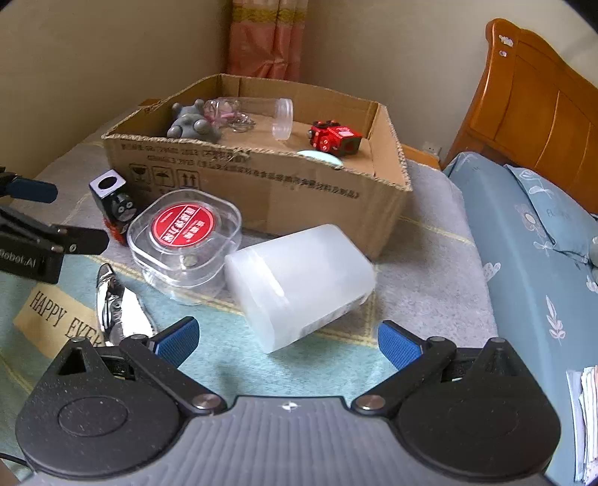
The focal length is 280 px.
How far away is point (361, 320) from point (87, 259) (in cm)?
23.2

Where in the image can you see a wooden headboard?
[542, 108]

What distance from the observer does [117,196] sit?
0.185 metres

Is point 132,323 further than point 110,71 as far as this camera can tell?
No

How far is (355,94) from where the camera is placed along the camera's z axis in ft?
3.274

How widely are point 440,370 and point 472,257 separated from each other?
258 millimetres

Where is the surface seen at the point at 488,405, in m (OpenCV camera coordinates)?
(0.047, 0.035, 0.046)

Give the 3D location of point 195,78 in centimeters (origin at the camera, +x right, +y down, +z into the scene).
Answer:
(-27.4, -52.2, 66.2)

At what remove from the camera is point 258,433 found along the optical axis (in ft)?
0.149

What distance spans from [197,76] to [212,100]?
50.2 centimetres

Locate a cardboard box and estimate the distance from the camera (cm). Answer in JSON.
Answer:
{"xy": [262, 187], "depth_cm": 19.7}

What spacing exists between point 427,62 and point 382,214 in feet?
3.564

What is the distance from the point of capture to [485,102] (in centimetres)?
70.3

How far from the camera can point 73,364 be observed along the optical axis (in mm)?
64

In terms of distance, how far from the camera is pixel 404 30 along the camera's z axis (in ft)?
2.438

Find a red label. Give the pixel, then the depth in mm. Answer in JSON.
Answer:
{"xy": [185, 236], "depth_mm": 176}

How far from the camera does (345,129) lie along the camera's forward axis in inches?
12.45

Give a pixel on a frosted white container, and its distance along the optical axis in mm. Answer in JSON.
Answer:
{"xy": [299, 280], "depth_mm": 162}

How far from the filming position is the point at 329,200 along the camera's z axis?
0.639ft

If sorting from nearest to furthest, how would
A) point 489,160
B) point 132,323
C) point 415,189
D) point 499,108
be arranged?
point 132,323 → point 415,189 → point 499,108 → point 489,160

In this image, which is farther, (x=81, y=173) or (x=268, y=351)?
(x=81, y=173)
